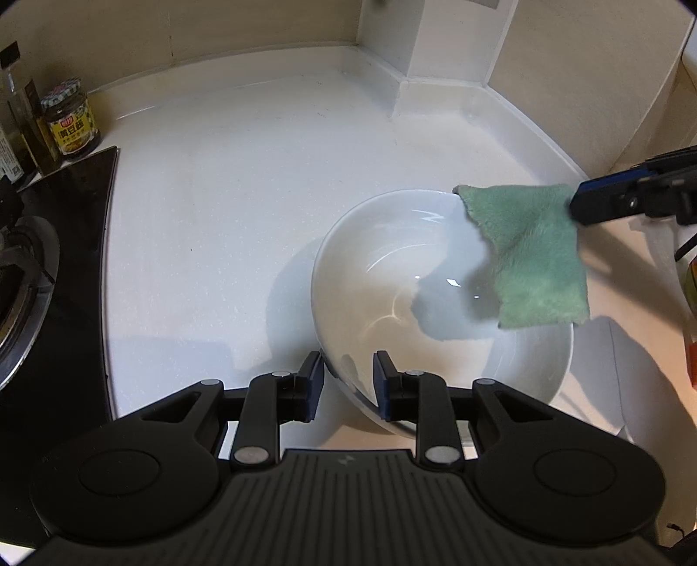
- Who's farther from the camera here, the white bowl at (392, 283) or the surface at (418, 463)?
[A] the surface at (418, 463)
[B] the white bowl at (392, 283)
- [B]
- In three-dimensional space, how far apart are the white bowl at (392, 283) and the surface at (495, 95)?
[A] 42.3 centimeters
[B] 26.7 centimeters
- [A]
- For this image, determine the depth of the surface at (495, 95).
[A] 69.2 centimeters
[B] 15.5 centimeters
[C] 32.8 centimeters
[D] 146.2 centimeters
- [C]
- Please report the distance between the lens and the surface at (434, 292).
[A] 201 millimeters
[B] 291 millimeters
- [A]
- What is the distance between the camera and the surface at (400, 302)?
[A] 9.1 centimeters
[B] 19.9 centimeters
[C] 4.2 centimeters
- [B]
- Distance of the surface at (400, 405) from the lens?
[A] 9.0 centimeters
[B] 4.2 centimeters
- [A]
